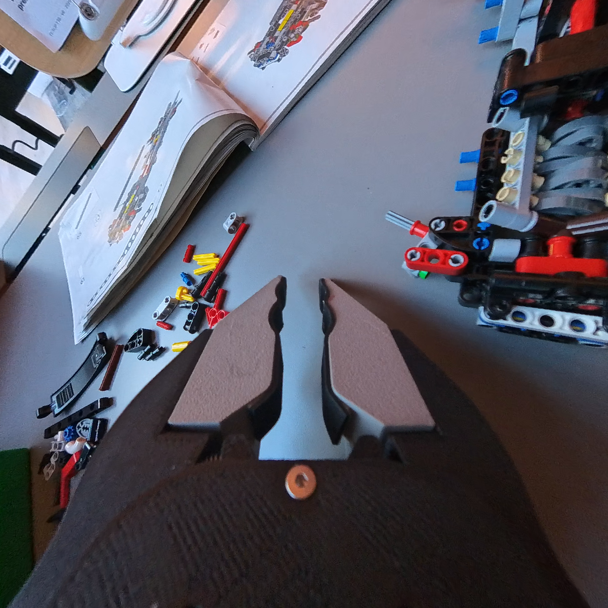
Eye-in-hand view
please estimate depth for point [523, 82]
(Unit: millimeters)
84 millimeters.

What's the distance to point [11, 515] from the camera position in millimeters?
216 millimeters.

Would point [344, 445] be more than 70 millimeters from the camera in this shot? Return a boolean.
True

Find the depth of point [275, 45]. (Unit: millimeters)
222 millimeters.

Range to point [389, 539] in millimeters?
43 millimeters.

